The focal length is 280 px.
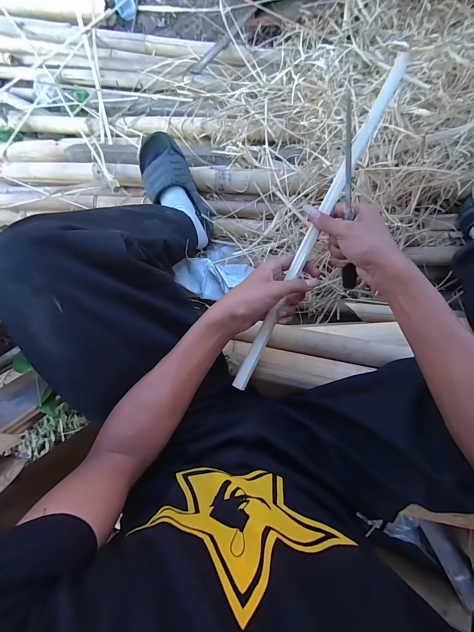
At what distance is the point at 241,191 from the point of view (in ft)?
2.22

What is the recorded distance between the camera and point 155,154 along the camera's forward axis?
63.4 centimetres

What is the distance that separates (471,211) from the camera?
554 millimetres

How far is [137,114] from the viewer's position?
0.87 m

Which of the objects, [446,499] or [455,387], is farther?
[446,499]

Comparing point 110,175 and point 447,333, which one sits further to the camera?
point 110,175

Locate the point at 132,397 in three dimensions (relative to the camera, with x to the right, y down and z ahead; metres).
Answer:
(-0.127, 0.099, 0.344)

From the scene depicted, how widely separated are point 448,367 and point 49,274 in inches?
16.39

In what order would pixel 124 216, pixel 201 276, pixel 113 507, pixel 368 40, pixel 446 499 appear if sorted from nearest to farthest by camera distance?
pixel 113 507 < pixel 446 499 < pixel 124 216 < pixel 201 276 < pixel 368 40

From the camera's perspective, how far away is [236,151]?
67.3cm

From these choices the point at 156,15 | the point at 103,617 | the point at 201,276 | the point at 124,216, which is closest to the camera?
the point at 103,617

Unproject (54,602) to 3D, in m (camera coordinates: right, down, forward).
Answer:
(-0.105, 0.164, 0.162)

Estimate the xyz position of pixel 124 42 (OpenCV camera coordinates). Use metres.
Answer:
(-0.348, -0.846, 0.873)

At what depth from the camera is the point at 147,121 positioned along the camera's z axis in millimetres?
826

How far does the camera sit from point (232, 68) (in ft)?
2.71

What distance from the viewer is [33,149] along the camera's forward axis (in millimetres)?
899

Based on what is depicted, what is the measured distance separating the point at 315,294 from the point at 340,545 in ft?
1.58

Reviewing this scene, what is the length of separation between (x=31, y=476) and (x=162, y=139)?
74.4cm

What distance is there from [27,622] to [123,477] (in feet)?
0.51

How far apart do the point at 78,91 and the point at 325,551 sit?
1.32 metres

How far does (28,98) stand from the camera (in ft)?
3.51

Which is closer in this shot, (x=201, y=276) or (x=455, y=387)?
(x=455, y=387)
